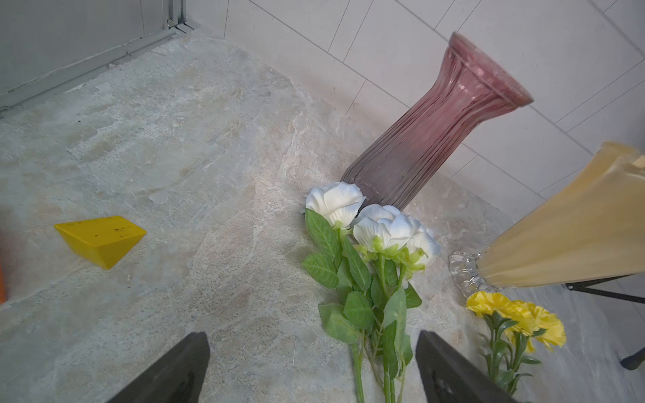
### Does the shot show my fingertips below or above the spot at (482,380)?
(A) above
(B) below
(A)

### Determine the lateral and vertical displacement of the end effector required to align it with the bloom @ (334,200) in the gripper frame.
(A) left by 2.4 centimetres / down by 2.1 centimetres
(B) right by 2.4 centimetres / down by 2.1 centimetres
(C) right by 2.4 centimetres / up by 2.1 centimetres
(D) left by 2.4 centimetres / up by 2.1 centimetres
(B)

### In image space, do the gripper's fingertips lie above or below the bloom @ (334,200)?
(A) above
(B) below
(B)

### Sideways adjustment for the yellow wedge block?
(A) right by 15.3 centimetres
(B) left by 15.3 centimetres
(B)

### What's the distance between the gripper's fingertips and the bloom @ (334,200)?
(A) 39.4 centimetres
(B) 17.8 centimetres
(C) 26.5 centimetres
(B)

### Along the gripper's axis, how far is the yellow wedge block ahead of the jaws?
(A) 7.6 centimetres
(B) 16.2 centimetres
(A)

